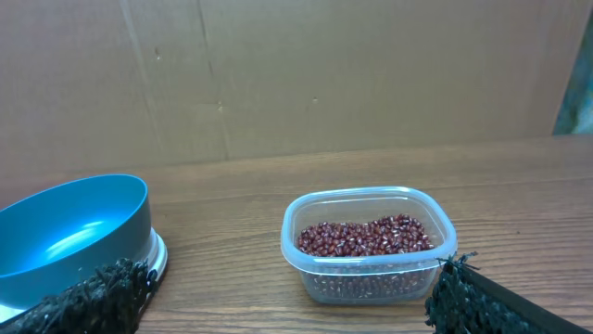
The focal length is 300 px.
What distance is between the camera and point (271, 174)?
561mm

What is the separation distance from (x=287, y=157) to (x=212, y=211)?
214mm

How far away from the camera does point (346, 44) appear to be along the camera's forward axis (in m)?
0.539

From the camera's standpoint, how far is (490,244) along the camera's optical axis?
0.343 meters

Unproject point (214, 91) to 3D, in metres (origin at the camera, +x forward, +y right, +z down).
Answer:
(0.587, -0.155, -0.145)

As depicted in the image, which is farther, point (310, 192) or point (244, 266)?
point (310, 192)

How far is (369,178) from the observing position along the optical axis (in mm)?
508

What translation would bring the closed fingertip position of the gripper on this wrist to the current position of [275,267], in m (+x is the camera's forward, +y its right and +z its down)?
(0.252, -0.021, 0.083)

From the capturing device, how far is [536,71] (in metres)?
0.545

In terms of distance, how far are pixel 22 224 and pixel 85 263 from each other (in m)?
0.149

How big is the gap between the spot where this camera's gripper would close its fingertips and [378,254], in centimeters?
21.9

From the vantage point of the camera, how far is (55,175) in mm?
673

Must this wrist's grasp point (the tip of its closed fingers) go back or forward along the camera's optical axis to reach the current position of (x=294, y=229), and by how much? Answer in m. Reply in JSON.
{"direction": "forward", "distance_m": 0.219}

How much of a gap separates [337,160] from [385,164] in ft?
0.303

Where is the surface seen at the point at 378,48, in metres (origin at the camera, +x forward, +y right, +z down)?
(0.541, 0.152, -0.210)

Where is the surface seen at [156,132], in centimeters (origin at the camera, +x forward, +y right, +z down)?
(62.9, -28.9, -7.0)

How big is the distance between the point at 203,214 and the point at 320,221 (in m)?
0.204

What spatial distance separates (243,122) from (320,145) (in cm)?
16.4

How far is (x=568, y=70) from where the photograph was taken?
54.2cm

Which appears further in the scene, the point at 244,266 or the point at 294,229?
the point at 244,266

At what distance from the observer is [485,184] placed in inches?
18.00

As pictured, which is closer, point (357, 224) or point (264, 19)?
point (357, 224)

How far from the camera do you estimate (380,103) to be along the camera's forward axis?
0.584 m

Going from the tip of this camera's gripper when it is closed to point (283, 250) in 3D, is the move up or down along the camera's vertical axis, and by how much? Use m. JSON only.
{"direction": "down", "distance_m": 0.041}

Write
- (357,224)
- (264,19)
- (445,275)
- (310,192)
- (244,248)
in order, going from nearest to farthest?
(445,275), (357,224), (244,248), (310,192), (264,19)

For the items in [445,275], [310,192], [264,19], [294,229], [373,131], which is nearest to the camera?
[445,275]

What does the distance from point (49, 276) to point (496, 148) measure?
2.202ft
